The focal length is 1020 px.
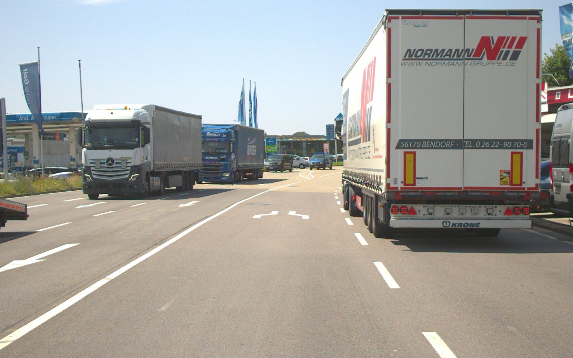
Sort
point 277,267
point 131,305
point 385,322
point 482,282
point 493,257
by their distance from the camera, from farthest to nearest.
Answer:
point 493,257 > point 277,267 > point 482,282 > point 131,305 > point 385,322

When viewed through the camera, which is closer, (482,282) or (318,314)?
(318,314)

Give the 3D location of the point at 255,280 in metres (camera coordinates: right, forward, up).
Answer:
(-0.37, 12.90, -1.32)

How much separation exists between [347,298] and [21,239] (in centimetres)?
1040

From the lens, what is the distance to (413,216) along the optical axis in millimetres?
16484

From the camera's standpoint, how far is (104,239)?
1948 cm

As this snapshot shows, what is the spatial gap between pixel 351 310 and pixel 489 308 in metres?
1.42

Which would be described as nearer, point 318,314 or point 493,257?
point 318,314

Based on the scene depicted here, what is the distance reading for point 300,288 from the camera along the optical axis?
40.2 feet

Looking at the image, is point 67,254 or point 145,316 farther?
point 67,254

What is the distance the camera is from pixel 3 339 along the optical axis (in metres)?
8.62

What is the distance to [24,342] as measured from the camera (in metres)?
8.38

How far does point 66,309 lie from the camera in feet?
33.5

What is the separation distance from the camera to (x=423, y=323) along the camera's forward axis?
969 cm

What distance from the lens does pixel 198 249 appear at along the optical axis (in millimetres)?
17184

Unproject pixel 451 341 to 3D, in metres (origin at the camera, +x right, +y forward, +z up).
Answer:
(1.42, 8.66, -1.39)

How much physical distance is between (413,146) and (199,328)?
7.67 meters

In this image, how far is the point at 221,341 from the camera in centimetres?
866

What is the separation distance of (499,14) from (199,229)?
8677 mm

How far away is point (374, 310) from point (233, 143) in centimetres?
5901

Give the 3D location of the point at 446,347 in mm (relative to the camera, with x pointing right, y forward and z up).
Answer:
(1344, 8483, -1422)

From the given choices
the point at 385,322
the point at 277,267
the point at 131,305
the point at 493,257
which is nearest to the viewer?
the point at 385,322

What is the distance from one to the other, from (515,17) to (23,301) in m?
9.19
